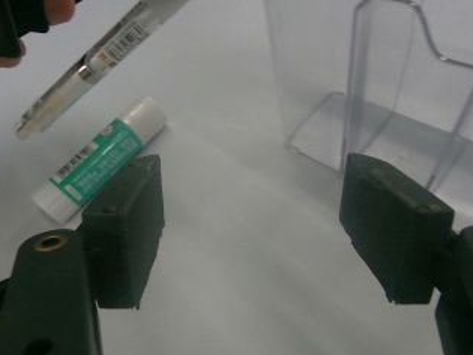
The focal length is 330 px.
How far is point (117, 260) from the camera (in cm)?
7.1
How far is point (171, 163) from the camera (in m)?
0.214
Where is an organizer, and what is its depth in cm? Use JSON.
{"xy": [412, 78], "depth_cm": 10.9}
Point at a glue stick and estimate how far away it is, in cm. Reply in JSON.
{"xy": [74, 184], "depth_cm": 19.5}
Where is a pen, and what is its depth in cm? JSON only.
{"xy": [36, 118], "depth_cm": 14.8}
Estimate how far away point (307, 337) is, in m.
0.140
